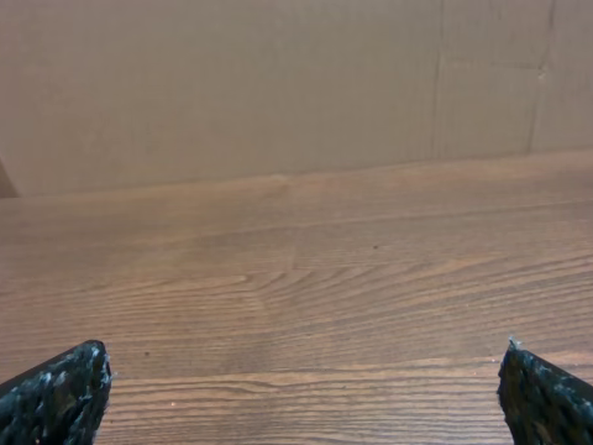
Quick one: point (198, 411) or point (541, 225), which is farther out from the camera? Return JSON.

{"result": "point (541, 225)"}

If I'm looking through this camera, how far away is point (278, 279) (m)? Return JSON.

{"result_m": 0.398}

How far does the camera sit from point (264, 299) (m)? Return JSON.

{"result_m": 0.374}

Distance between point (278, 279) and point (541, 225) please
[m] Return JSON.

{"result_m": 0.291}

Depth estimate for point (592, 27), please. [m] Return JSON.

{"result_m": 0.514}

